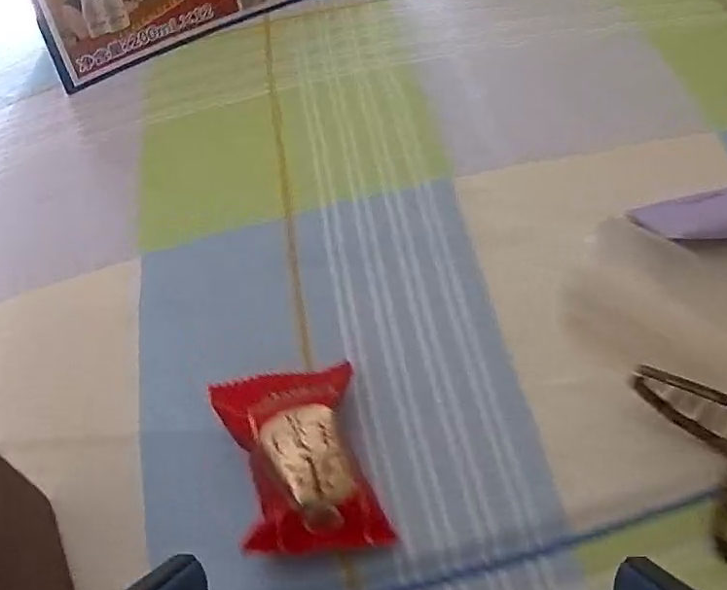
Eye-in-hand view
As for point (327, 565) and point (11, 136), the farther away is point (11, 136).
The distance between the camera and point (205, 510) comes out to 9.7 inches.
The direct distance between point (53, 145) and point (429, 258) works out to 9.1 inches.
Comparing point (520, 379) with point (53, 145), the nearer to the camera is point (520, 379).
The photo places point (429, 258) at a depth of 12.0 inches.
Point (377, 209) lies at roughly 12.8 inches from the camera.
